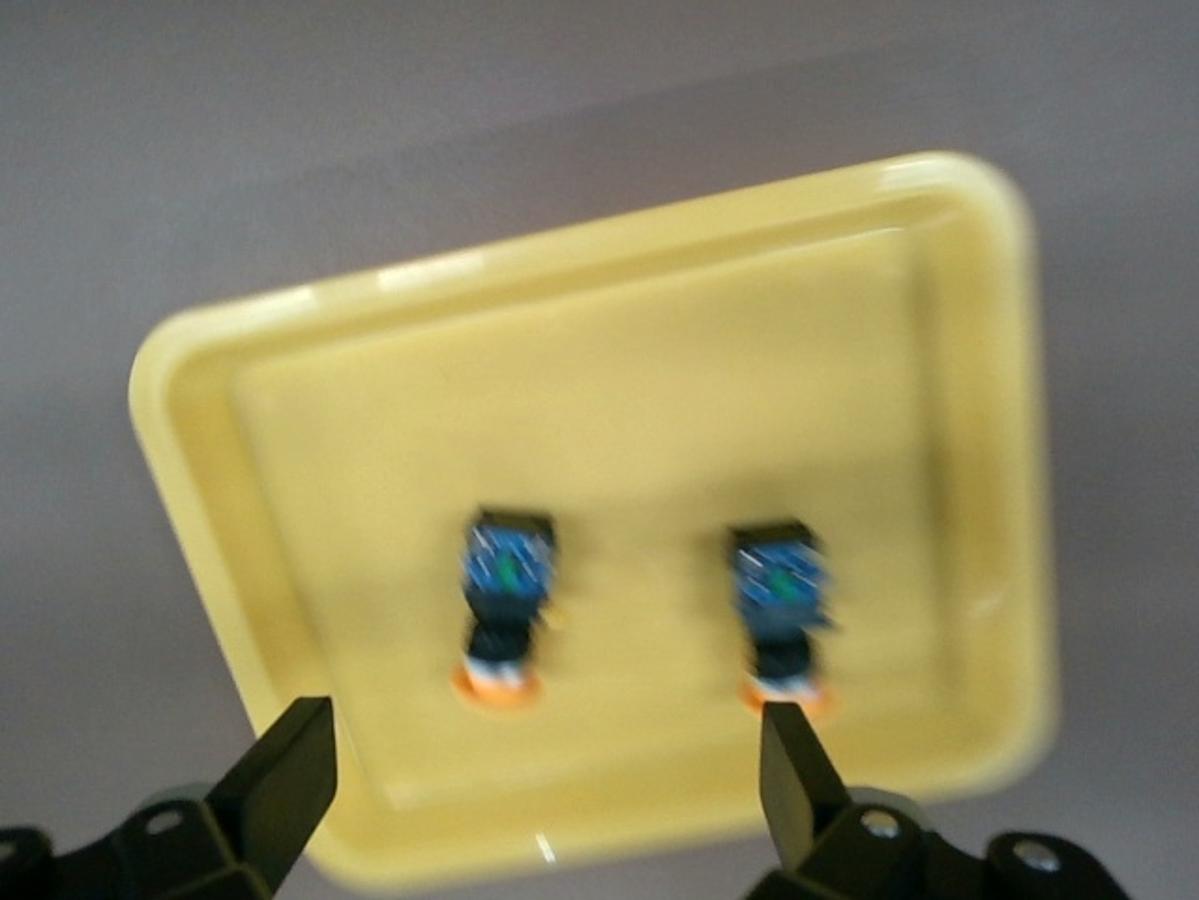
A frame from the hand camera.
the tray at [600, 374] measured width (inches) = 14.0
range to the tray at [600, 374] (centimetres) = 29.7
